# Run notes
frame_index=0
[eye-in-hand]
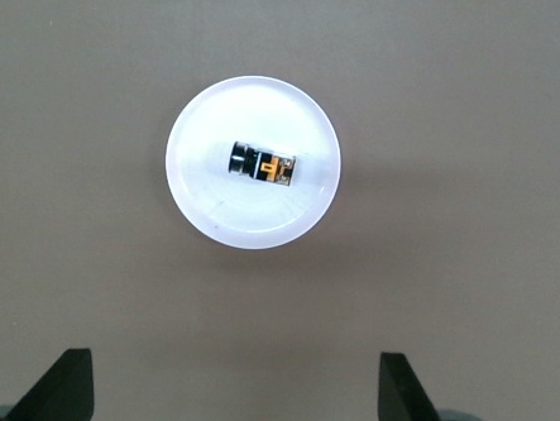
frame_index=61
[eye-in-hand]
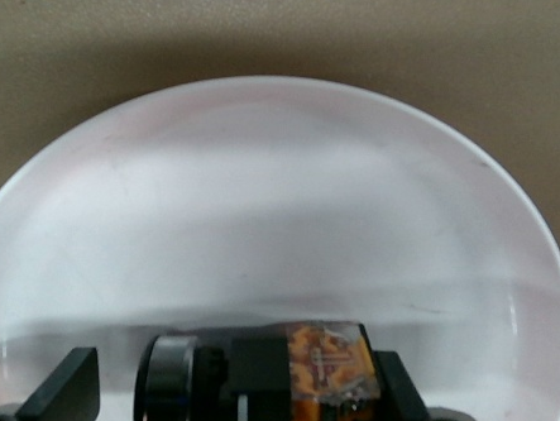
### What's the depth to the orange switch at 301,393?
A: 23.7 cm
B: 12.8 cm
B

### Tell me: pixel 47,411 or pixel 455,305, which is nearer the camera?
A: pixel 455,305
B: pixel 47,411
B

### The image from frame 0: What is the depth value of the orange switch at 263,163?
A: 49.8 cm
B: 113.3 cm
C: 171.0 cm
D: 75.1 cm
A

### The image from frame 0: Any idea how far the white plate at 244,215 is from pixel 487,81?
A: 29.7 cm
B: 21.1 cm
A

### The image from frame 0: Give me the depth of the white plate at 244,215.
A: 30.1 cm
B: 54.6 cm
B

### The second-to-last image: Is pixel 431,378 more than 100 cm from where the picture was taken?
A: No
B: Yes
A

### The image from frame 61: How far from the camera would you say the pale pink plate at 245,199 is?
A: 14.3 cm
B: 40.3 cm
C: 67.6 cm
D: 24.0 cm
A

